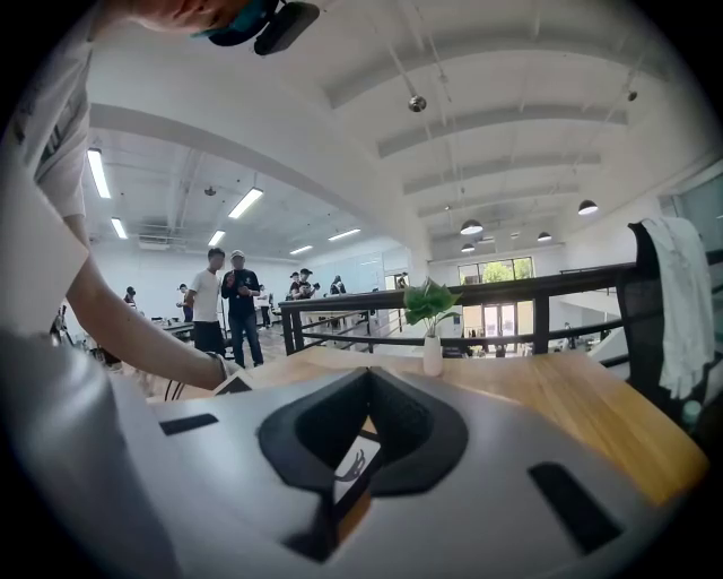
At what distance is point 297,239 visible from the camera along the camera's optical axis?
6007 millimetres

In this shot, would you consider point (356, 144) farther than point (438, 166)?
No

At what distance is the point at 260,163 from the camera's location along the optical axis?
3.615 ft

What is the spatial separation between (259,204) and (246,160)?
11.152 feet

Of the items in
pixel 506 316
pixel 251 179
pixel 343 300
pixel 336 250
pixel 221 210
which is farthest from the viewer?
pixel 336 250

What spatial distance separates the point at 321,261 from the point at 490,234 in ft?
19.527

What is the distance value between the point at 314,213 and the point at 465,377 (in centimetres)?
520.8

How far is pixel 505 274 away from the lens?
4.597 m

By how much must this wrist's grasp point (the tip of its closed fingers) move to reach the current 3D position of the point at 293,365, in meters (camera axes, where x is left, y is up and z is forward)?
(0.302, -0.294, 0.555)

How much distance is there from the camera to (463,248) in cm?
510.1

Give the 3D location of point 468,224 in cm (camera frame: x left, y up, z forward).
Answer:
(-224.2, 131.9, 327.9)

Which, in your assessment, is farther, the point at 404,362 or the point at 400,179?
the point at 400,179

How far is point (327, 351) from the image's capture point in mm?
840

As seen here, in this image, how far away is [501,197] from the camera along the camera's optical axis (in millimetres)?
3795

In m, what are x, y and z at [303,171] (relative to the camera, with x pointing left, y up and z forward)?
(0.581, 1.066, 1.377)

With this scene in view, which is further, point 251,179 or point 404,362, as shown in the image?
point 251,179

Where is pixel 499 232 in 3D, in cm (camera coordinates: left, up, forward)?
(-448.6, 175.5, 469.7)

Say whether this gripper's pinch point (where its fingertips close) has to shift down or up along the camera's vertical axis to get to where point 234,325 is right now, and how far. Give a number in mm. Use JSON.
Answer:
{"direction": "down", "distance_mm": 479}

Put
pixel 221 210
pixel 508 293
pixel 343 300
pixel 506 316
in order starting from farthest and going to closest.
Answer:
pixel 506 316, pixel 221 210, pixel 343 300, pixel 508 293

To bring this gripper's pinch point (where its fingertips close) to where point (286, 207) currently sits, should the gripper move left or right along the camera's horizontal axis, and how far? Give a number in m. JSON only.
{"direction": "left", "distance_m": 2.127}

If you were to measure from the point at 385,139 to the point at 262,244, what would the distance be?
4.930m

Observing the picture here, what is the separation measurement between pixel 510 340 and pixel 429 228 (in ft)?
18.474

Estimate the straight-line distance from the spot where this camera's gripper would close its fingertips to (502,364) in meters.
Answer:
0.611

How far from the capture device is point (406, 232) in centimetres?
385.4

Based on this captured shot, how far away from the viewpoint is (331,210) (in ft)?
15.354

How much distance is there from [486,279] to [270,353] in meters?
6.223

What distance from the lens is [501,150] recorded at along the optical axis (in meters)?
2.440
